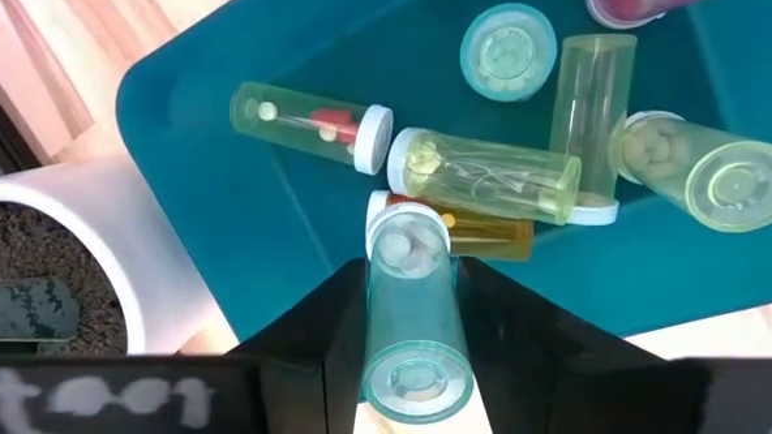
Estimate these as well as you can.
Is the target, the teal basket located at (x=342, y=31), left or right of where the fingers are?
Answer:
My answer: left.
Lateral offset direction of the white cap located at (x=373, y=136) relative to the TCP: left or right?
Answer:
Left, I think.
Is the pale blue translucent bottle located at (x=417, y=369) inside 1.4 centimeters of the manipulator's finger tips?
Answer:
No.
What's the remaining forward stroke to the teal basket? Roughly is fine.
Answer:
The teal basket is 8 centimeters ahead.
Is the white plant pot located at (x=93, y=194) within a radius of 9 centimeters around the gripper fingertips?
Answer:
No.
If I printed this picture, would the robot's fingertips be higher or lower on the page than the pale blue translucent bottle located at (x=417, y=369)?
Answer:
In the picture, the robot's fingertips appear higher than the pale blue translucent bottle located at (x=417, y=369).
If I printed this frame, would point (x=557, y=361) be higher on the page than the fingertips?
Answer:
No.
